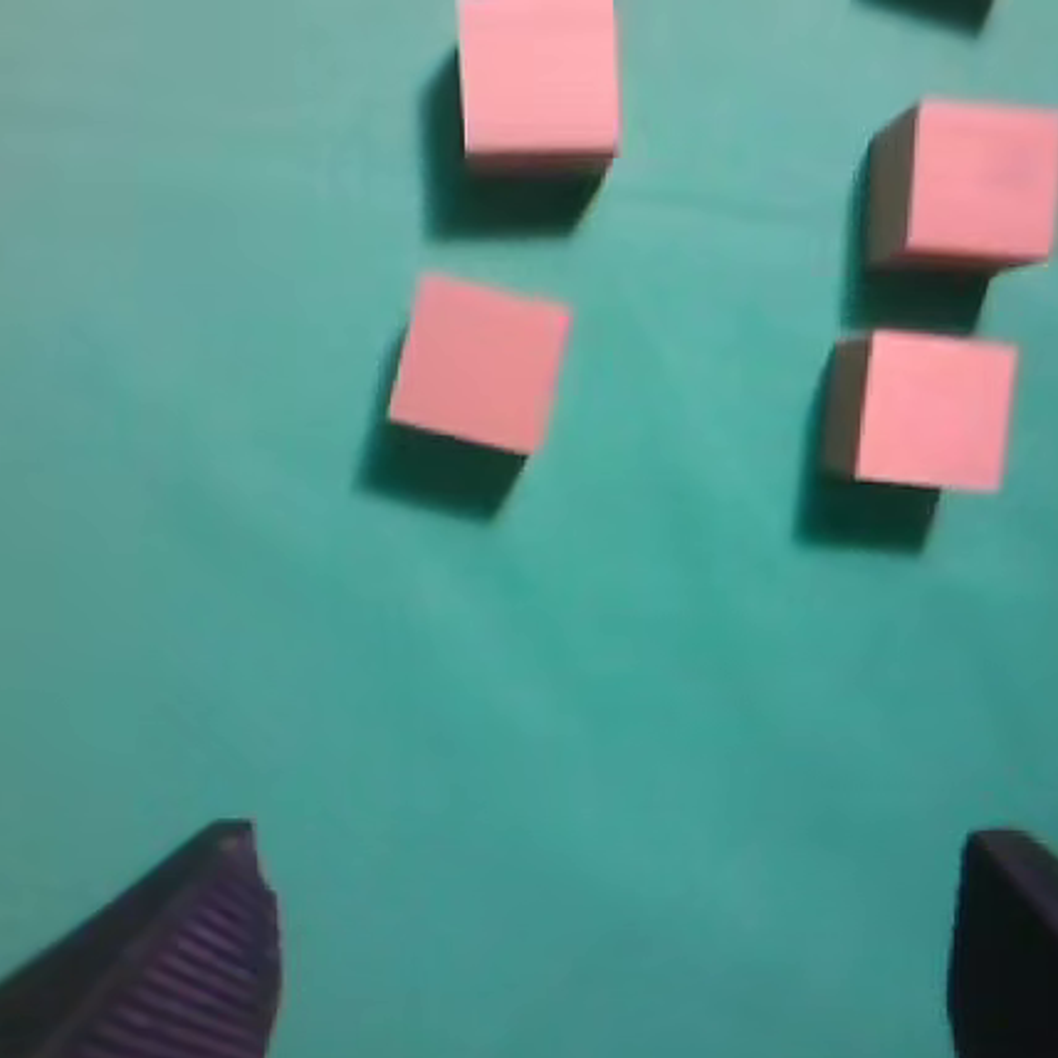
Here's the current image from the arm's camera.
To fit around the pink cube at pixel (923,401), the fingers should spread 3.7 cm.
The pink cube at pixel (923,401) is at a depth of 24.5 cm.
